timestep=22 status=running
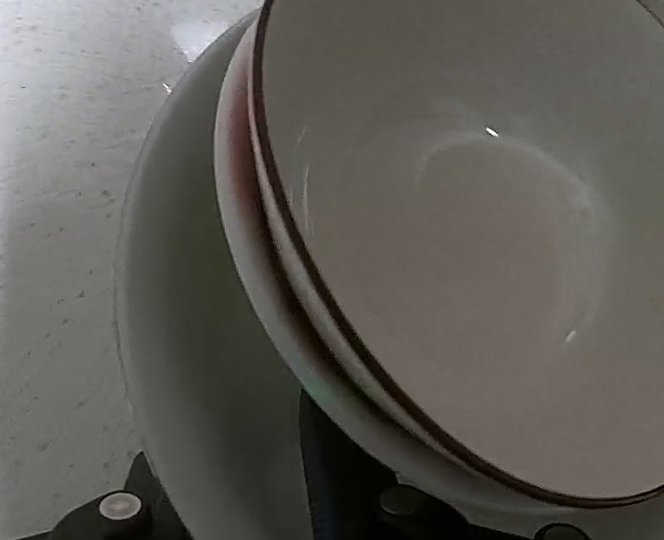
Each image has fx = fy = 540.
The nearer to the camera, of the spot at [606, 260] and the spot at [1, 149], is the spot at [606, 260].
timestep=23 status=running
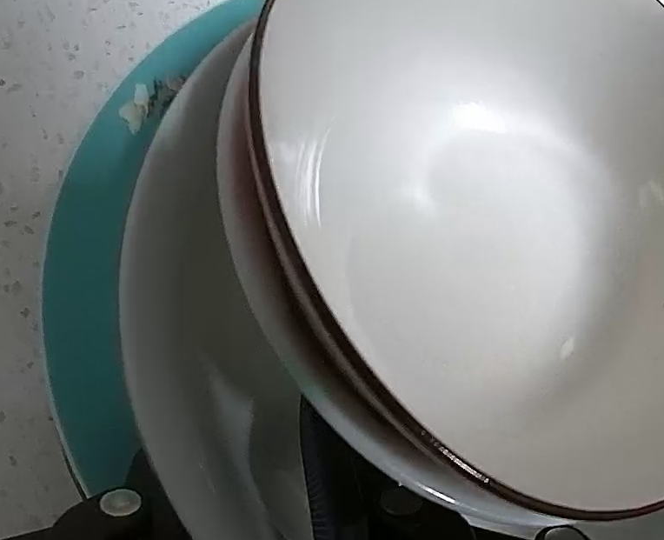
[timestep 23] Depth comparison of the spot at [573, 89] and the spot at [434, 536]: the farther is the spot at [573, 89].
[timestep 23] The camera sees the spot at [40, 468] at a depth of 12.0 cm.
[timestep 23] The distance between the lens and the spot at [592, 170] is 12.5 cm.
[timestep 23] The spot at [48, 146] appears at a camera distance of 14.4 cm.
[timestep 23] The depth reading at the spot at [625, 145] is 12.5 cm.
